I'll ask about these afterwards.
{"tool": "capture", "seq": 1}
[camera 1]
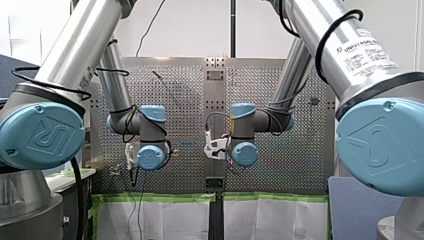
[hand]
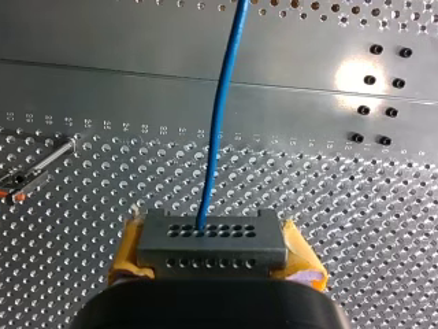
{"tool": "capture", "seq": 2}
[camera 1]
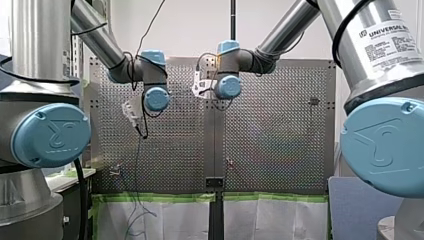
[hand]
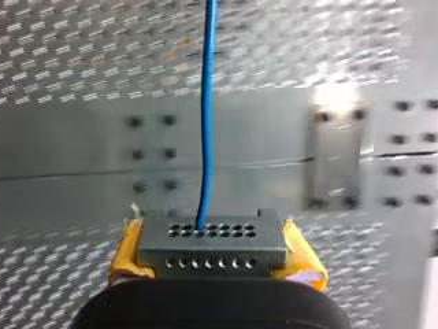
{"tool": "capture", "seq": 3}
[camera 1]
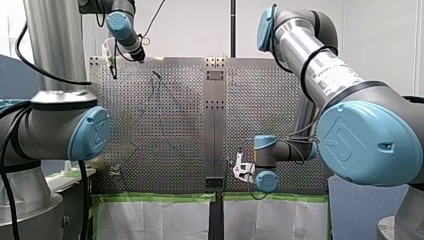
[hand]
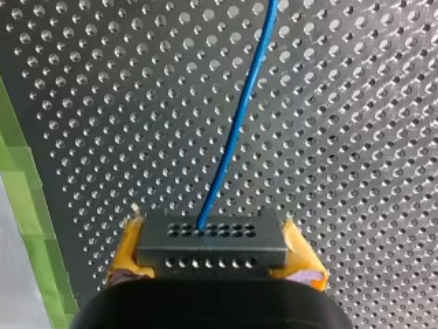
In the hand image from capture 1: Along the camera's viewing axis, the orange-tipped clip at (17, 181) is thirty-one centimetres out.
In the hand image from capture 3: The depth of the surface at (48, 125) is thirty-nine centimetres.
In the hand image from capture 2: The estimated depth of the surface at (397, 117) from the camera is thirty-eight centimetres.
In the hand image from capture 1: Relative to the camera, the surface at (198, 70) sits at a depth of forty-two centimetres.
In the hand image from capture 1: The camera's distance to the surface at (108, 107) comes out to forty-three centimetres.
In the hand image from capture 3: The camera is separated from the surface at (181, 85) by thirty-seven centimetres.
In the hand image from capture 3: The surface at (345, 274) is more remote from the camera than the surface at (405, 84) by ten centimetres.
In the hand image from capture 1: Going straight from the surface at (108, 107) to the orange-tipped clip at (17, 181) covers fourteen centimetres.
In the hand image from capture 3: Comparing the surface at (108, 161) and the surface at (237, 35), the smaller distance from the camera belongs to the surface at (237, 35).
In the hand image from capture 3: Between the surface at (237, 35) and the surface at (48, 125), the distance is twenty centimetres.
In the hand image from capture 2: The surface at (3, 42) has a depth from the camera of thirty-five centimetres.
